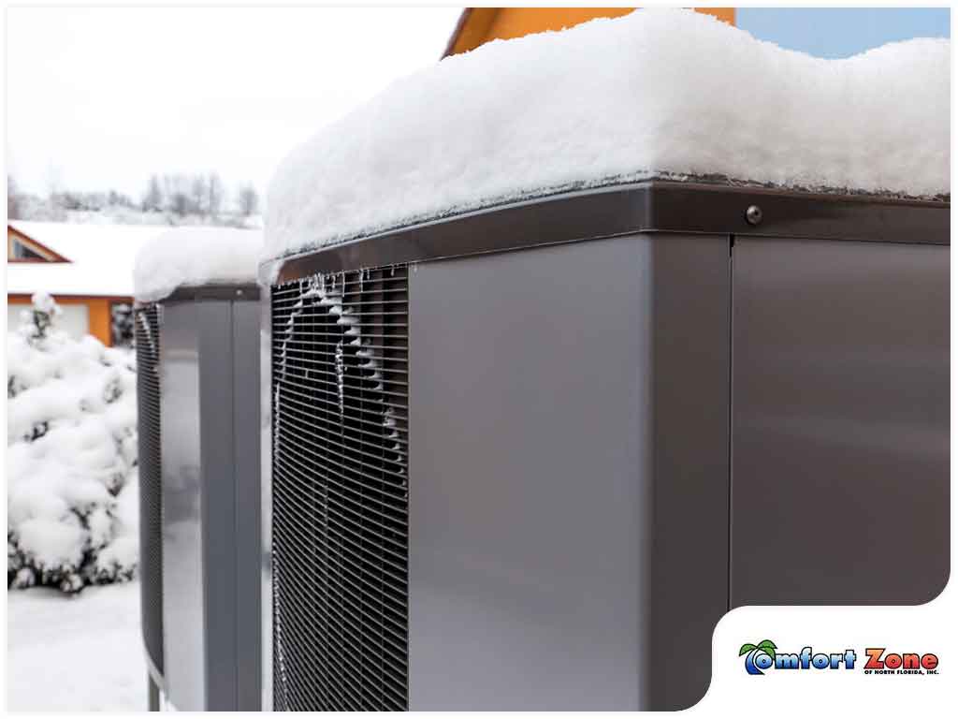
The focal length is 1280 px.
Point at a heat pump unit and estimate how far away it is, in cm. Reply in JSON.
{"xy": [593, 439], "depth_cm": 120.7}
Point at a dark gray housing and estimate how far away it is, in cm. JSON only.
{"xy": [199, 497], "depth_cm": 259.8}
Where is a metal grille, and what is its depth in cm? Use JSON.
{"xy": [341, 489], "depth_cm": 164.3}
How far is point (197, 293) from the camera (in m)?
2.588
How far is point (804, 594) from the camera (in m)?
1.250
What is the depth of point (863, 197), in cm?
124.7
